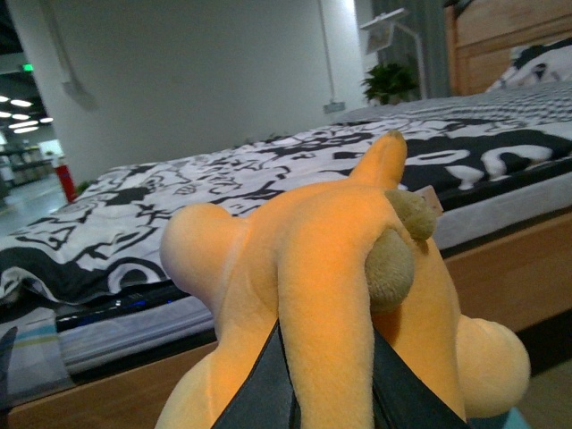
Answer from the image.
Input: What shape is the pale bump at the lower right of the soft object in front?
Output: It is rounded, like a ball.
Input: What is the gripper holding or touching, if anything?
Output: An orange plush toy
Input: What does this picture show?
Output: An orange plush toy is held up close to the camera in front of a bed with black-and-white patterned bedding, in a large indoor space.
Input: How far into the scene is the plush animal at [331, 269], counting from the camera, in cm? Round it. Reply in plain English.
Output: About 8 cm.
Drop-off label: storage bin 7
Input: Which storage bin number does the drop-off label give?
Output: Bin 7
